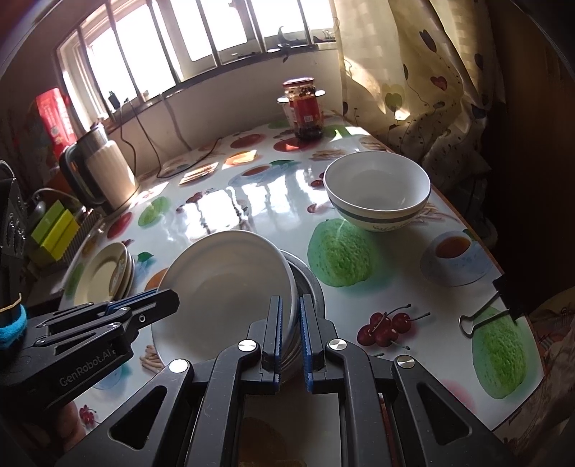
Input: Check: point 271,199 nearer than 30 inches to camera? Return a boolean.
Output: true
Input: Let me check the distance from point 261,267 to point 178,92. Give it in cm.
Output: 68 centimeters
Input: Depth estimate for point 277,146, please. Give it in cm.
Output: 45 centimeters
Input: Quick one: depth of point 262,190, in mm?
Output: 337 millimeters
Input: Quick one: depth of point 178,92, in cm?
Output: 50 centimeters
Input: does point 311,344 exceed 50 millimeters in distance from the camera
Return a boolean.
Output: true
